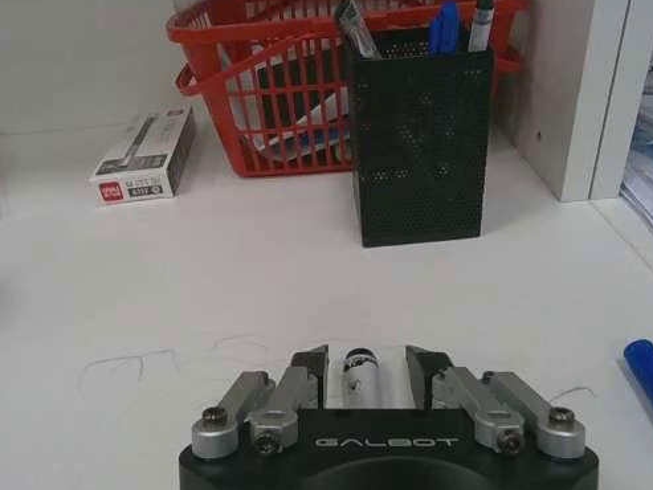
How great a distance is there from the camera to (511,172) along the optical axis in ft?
1.241

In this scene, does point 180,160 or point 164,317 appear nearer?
point 164,317

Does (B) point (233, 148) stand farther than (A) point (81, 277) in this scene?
Yes

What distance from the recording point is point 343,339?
9.84 inches

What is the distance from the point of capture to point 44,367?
0.254 m

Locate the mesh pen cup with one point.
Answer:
(419, 143)

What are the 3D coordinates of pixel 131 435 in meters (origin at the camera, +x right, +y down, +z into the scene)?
(-0.080, 0.078, 0.215)

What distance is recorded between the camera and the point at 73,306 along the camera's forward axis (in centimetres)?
29.3

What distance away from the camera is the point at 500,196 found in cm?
35.0

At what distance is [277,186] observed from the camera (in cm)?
39.5

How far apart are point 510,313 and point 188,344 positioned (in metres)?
0.160

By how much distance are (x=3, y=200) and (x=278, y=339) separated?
29.7 cm

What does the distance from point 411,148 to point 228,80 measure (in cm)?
14.6

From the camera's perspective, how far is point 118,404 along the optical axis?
0.230 metres

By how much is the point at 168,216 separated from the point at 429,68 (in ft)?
0.696

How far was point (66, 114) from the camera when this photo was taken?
54.5cm

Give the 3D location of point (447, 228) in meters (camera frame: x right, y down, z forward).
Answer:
(0.072, -0.010, 0.308)

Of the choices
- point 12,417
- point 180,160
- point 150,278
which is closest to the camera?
point 12,417
